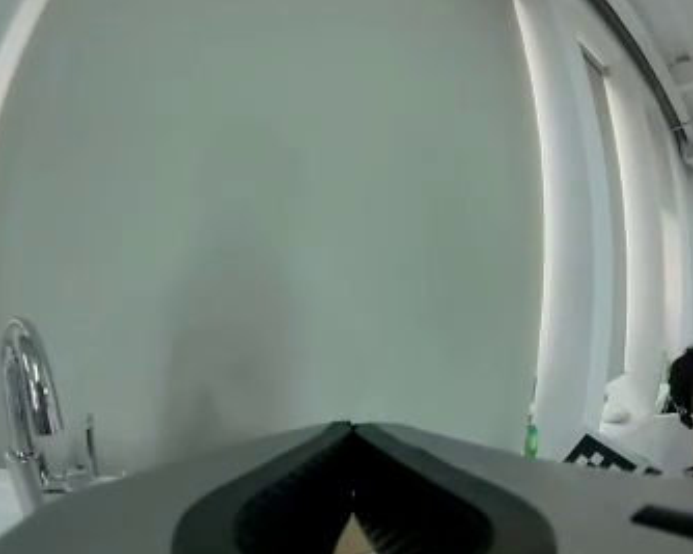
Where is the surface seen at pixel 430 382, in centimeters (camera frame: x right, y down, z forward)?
(21.7, 27.6, 77.4)

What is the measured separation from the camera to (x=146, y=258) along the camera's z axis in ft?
1.646

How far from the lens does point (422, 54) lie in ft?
2.605

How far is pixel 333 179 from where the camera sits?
66.4 cm

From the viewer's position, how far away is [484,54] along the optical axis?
0.927 meters

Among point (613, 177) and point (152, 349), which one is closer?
point (152, 349)

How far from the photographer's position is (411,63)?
2.540ft

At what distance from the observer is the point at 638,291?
1397 millimetres

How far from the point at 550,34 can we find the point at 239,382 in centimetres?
166.2

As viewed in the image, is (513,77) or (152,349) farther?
(513,77)

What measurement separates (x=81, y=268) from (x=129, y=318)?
0.398 feet

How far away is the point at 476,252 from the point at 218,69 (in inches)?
31.10

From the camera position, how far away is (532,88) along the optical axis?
3.454 feet

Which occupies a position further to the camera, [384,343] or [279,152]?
[384,343]

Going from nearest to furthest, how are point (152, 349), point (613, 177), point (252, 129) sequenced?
point (152, 349) < point (252, 129) < point (613, 177)

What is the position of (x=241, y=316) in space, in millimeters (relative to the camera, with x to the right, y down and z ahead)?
(-198, 75, 575)

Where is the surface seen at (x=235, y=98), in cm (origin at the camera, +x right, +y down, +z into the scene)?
(-22.7, -36.4, 57.1)

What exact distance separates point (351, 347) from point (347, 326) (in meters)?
0.048

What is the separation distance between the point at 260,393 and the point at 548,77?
4.841ft

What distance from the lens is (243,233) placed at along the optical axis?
1.902ft

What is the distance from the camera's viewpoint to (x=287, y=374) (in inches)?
24.05

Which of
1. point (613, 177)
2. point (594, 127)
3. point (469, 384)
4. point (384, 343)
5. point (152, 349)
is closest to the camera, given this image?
point (152, 349)

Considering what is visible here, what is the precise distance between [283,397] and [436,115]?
0.824m
